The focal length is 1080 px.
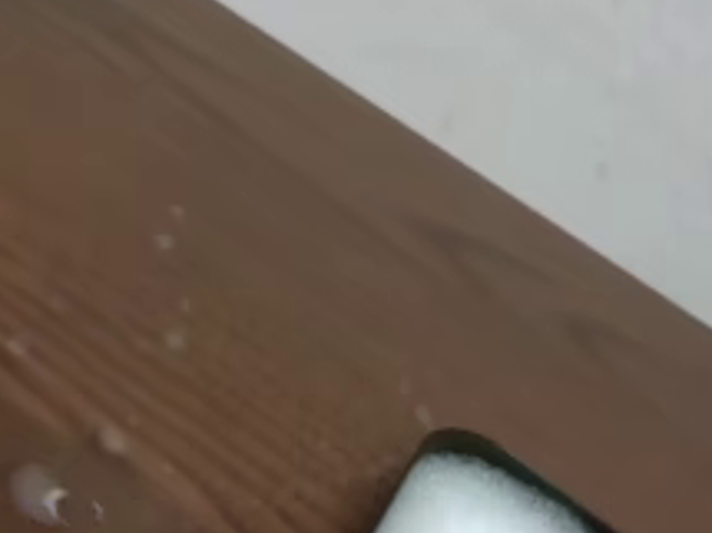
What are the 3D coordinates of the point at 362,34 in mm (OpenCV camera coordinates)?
(5, -131, 608)

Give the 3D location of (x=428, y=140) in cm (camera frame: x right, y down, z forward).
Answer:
(4.3, -7.3, 62.2)

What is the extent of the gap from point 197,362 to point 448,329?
137 millimetres

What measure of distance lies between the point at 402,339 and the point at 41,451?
0.584 feet

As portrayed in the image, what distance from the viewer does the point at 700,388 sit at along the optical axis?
55.3 cm

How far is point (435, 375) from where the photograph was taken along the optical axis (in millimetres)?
444

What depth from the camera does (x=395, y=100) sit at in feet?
2.032

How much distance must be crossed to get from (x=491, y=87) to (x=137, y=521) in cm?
36.2

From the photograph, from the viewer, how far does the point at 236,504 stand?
1.116 feet

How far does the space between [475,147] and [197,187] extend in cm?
20.9

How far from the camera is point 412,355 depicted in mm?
447

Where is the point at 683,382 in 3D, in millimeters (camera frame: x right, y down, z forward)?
(170, 60, 548)

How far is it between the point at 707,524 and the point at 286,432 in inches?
7.91

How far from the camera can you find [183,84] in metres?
0.529

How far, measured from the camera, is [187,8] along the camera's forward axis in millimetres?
598

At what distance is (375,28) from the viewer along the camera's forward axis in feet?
1.981

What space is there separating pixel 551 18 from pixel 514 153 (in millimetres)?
81

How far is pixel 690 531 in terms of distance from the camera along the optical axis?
1.477 feet
